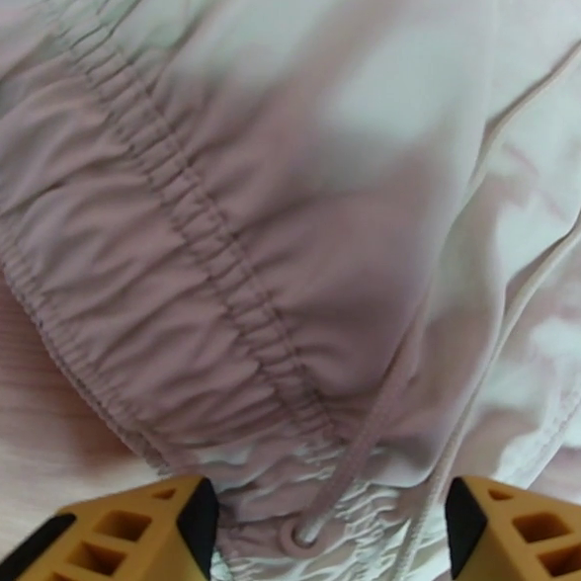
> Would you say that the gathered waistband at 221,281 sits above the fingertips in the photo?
yes
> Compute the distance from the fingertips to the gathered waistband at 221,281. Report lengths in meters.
around 0.057 m
